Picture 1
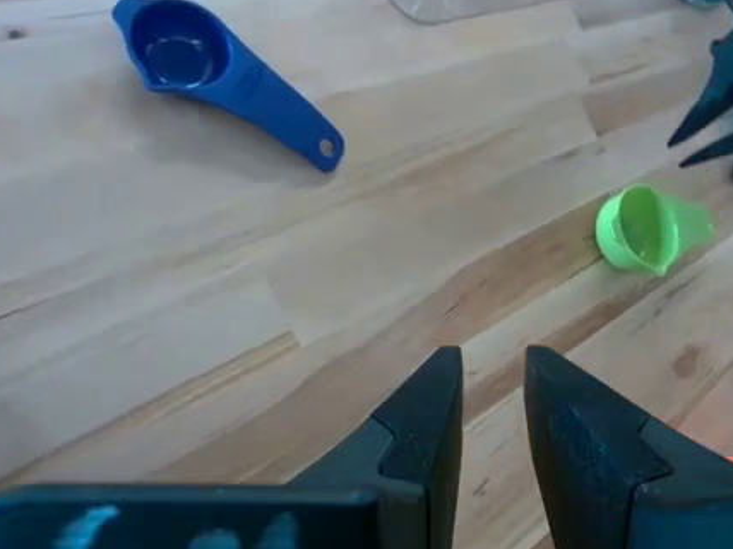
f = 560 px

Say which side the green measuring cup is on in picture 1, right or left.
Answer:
Right
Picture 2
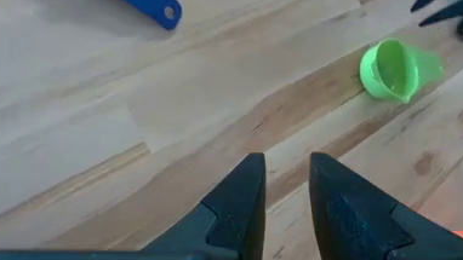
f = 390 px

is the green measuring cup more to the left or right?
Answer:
Right
